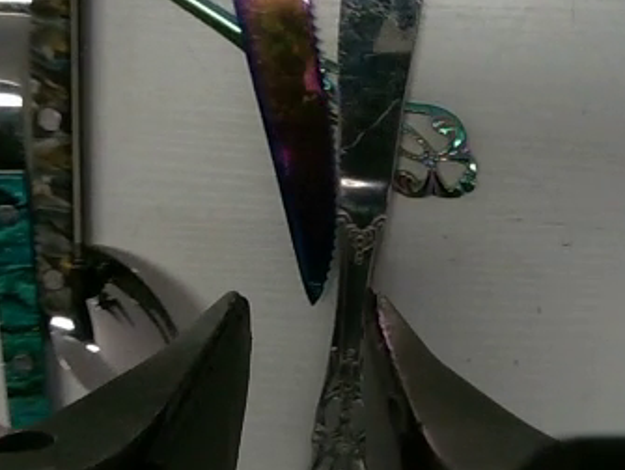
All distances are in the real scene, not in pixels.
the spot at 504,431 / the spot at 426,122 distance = 12.9 cm
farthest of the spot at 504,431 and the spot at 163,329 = the spot at 163,329
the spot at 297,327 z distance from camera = 21.9 cm
